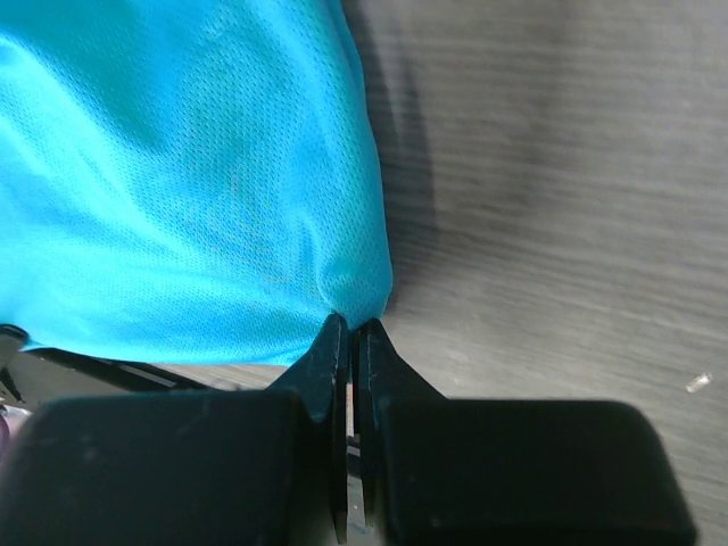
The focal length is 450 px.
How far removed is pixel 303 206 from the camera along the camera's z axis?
0.127m

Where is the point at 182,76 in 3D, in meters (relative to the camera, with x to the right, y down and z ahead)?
(-0.048, -0.052, 0.117)

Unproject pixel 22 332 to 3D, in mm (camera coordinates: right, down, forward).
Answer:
(-172, 30, 221)

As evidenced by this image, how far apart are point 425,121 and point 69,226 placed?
0.447ft

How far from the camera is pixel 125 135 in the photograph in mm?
126

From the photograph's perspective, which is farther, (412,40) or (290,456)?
(412,40)

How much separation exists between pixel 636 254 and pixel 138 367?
0.278 metres

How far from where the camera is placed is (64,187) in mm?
154

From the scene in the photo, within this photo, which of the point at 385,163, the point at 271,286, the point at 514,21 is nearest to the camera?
the point at 514,21

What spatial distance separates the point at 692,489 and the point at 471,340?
0.314 ft

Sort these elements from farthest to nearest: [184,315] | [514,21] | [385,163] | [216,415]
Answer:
[184,315] → [385,163] → [514,21] → [216,415]

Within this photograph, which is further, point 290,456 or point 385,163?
point 385,163

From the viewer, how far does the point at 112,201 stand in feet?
0.486

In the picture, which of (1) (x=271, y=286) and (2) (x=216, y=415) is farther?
(1) (x=271, y=286)

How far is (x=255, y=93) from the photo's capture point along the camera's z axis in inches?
4.50

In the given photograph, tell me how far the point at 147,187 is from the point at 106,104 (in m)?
0.025

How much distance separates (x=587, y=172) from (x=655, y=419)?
90 mm

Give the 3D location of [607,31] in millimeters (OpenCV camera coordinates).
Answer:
(47, -47, 86)

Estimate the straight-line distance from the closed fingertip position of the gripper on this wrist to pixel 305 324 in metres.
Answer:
0.019

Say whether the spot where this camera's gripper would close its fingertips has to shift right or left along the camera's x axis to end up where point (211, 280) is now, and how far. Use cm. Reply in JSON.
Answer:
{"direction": "left", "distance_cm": 5.2}

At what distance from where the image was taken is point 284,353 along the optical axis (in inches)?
6.51

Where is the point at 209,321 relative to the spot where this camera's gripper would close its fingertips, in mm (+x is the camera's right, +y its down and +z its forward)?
(-57, 1, 20)

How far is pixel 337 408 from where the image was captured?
0.237ft

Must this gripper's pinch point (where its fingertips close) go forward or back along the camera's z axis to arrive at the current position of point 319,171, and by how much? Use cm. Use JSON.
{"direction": "back", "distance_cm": 3.1}

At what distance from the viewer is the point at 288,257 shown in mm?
141

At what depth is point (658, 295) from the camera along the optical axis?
0.380 ft
